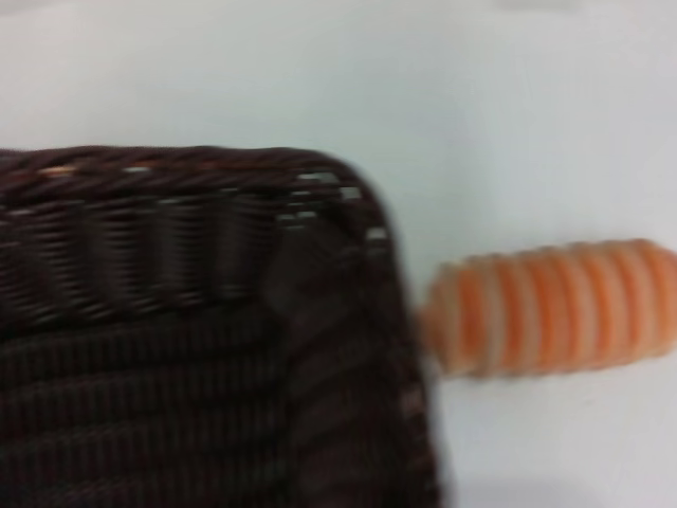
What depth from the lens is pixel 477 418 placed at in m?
0.349

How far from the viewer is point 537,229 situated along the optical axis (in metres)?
0.380

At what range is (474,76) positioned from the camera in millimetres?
397

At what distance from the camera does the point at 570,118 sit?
40.8 cm

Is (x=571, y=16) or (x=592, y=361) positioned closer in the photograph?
(x=592, y=361)

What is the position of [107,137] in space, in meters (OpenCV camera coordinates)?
(-0.137, -0.068, 0.371)

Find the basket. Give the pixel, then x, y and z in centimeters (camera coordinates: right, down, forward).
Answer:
(213, 339), at (-7.1, 4.5, 34.1)

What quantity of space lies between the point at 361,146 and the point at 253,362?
0.141m

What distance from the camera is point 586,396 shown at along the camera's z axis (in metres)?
0.360

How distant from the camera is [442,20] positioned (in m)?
0.403

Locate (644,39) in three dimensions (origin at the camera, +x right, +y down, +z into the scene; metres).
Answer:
(0.204, -0.147, 0.441)

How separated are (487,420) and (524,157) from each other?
0.159m

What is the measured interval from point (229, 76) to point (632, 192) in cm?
25.6

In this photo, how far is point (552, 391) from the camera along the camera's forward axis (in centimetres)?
35.7

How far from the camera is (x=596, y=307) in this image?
31.2 centimetres

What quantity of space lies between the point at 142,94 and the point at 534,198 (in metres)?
0.241
